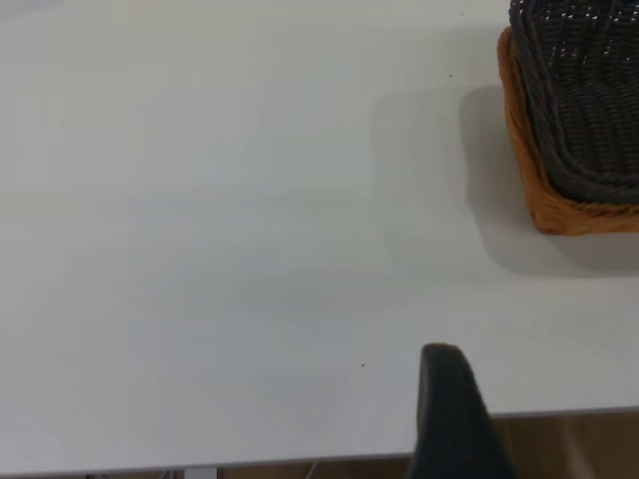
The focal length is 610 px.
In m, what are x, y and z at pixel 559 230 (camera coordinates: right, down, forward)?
(0.192, -0.014, 0.506)

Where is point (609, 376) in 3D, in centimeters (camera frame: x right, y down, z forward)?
(21.6, 9.9, 47.2)

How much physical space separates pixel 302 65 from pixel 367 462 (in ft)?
1.225

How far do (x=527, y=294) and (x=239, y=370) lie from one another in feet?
0.784

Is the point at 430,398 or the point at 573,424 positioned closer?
the point at 430,398

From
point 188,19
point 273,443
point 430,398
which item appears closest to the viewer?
point 430,398

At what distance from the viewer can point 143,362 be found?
18.18 inches

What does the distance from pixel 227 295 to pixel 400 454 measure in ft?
0.587

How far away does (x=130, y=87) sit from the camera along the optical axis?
58.0cm

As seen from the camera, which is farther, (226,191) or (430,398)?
(226,191)

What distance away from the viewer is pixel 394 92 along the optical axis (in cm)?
59.3

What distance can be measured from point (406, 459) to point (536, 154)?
0.244 metres

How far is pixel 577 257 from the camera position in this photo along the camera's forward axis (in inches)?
20.41

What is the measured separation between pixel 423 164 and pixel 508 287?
13.6 cm

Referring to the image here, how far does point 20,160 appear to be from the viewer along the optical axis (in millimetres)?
538

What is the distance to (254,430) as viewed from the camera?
0.443m

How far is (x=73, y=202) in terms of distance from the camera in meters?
0.522

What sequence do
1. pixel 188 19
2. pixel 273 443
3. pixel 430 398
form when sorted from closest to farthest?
pixel 430 398, pixel 273 443, pixel 188 19

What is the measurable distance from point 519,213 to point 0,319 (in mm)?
431

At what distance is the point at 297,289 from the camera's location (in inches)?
19.43

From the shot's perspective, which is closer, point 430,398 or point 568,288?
point 430,398

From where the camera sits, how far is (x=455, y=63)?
2.003ft

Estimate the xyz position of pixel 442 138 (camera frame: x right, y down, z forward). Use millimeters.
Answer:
(108, -101, 569)
